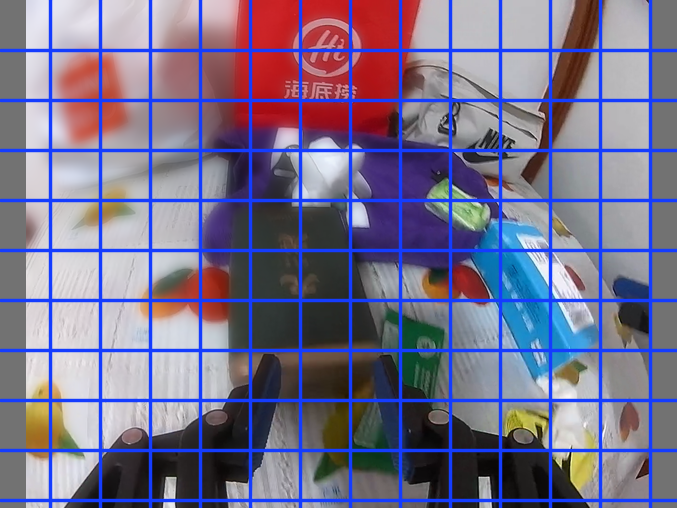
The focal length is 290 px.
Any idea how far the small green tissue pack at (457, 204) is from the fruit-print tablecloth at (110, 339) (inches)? About 14.7 inches
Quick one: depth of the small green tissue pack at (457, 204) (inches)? About 12.7 inches
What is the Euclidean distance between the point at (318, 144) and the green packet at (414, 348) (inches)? About 8.6 inches
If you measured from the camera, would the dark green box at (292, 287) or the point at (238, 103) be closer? The dark green box at (292, 287)
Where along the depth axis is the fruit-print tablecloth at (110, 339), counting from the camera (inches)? About 6.4 inches
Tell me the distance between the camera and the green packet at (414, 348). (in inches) About 8.4 inches
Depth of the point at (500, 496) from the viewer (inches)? About 1.8 inches
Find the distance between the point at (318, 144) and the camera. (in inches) About 11.4 inches
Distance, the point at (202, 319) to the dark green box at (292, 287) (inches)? About 3.5 inches
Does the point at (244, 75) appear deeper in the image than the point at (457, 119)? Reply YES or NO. NO
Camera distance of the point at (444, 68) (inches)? About 14.5 inches
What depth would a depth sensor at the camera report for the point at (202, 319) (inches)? About 7.6 inches
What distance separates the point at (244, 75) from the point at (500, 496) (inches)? About 16.8 inches
